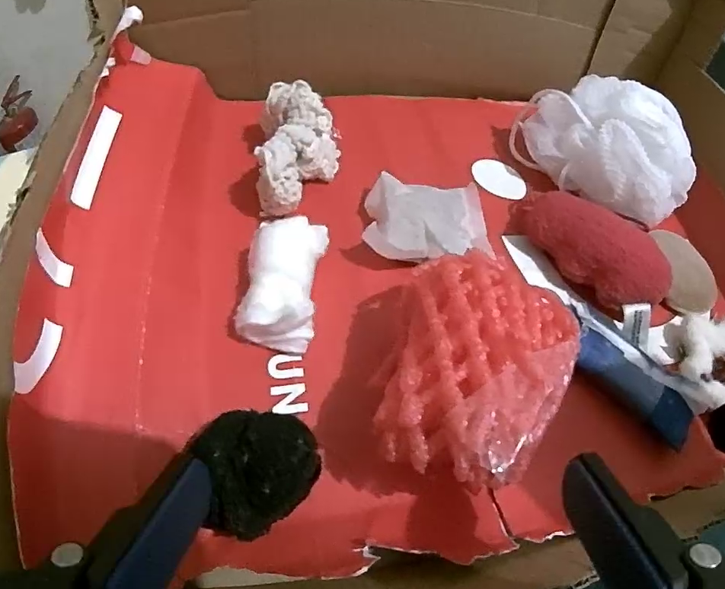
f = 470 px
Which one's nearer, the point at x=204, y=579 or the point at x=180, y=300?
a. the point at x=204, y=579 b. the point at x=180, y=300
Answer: a
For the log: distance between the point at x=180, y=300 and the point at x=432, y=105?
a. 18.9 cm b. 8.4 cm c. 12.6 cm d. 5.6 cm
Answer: a
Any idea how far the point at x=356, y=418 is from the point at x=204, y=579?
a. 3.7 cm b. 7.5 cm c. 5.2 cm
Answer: b
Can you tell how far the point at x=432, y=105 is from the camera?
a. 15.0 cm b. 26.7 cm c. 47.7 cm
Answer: b
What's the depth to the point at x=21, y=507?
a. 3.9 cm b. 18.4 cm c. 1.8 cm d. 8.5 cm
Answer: d
